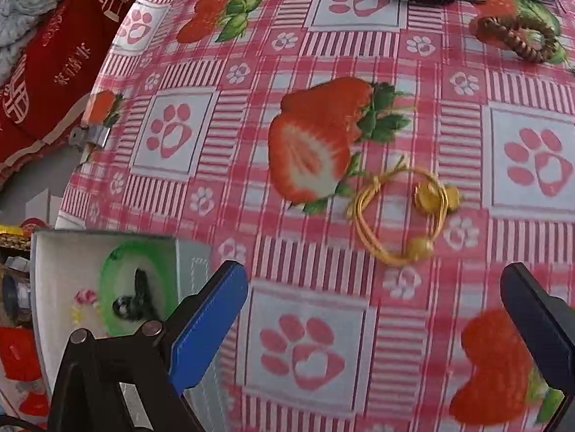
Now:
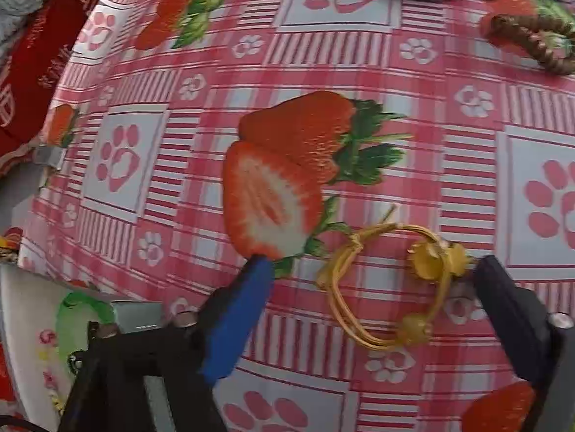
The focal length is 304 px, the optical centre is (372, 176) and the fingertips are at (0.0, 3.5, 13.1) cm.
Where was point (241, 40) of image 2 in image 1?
[279, 37]
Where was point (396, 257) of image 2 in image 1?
[406, 194]
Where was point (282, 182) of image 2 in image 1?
[318, 143]
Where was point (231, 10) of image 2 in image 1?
[266, 12]
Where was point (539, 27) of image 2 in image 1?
[518, 25]
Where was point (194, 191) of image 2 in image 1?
[244, 153]
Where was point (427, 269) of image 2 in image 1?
[429, 203]
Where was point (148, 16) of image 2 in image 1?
[187, 15]
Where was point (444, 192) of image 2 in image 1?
[441, 149]
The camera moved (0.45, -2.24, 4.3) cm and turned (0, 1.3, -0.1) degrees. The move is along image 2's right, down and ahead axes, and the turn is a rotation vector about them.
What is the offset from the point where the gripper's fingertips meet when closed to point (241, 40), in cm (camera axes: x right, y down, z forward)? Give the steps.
Match in image 1: (279, 37)
Lens distortion: too large to triangulate
Estimated depth ≈ 15.9 cm
Right of the camera ≈ -8.0 cm
Down from the camera ≈ -8.2 cm
From the fingertips = (right, down, depth) − fingertips = (-8.0, -8.2, 15.9) − (0.0, 3.5, 13.1) = (-8.0, -11.7, 2.8) cm
If I closed now, would that point be between the fingertips? no
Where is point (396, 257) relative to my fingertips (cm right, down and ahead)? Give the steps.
Match in image 1: (406, 194)
Lens distortion: small
With the camera's turn undone = (406, 194) rotated by (0, -1.3, 0.1) degrees = (399, 194)
Shift in y = 194 − 257 = -63 px
Pixels from centre = 194 − 176 = 18 px
Depth = (focal length × move down − pixels from centre × move ahead) / shift = (304 × (-2.24) − 18 × 4.3) / (-63) = (-680.96 − 77.4) / (-63) = -758.36 / (-63) = 12.0 cm
Right of the camera = (x − centre x) × depth / focal length = (396 − 372) × 12.0 / 304 = 0.9 cm
Down from the camera = (y − centre y) × depth / focal length = (257 − 176) × 12.0 / 304 = 3.2 cm
From the fingertips = (right, down, depth) − fingertips = (0.9, 3.2, 12.0) − (0.0, 3.5, 13.1) = (0.9, -0.3, -1.1) cm
If I closed now, would that point be between the fingertips? yes
